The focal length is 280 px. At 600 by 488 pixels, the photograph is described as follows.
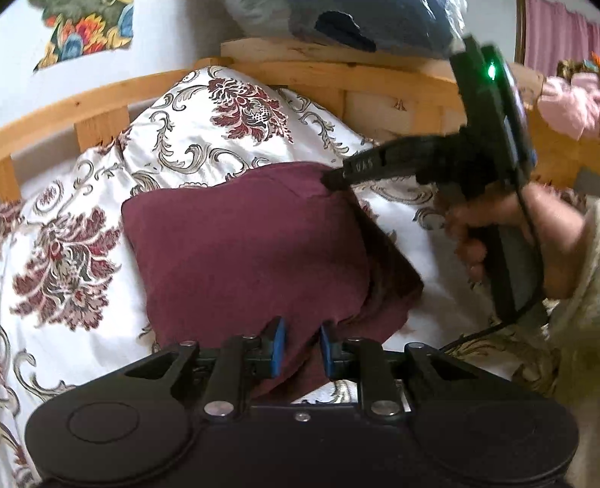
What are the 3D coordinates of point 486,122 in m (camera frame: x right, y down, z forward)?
(0.100, -0.067, 0.119)

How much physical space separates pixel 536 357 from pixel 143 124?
2.062 ft

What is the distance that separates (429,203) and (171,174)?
0.34 m

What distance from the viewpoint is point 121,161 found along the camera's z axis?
1.220ft

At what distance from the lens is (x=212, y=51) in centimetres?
62.1

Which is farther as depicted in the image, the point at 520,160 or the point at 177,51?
the point at 177,51

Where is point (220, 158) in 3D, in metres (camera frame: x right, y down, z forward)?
(-0.115, -0.125, 0.389)

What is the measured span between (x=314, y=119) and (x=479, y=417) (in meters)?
0.53

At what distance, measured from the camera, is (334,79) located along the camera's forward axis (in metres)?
0.48

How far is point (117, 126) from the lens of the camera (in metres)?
0.46

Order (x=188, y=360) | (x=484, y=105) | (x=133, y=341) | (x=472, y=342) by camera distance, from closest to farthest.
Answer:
(x=188, y=360) → (x=484, y=105) → (x=472, y=342) → (x=133, y=341)

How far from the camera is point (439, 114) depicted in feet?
1.37

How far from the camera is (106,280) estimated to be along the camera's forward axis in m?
0.25

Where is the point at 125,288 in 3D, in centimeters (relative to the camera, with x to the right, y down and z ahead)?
(-18.0, 4.3, 25.2)

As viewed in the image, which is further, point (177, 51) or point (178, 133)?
point (177, 51)

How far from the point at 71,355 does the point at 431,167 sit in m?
0.33

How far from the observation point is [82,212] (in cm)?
28.8

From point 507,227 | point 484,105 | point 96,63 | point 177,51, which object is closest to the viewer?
point 484,105

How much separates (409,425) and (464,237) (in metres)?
0.16

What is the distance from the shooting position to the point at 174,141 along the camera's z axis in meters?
0.41

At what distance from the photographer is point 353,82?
1.521 ft

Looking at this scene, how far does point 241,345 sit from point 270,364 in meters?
0.01

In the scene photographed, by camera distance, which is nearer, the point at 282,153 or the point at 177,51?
the point at 282,153
